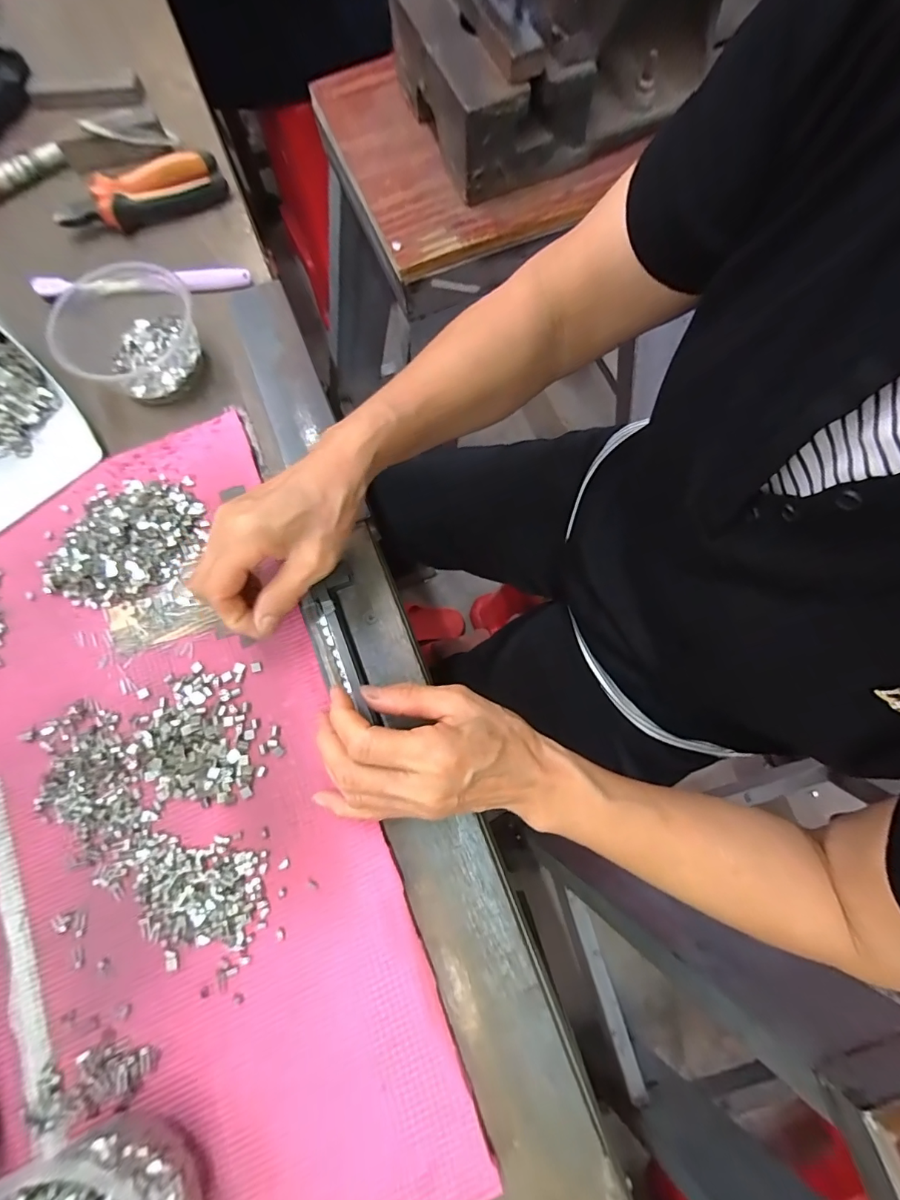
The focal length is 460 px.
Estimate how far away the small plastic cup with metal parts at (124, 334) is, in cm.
37.1
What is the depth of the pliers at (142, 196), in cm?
42.9
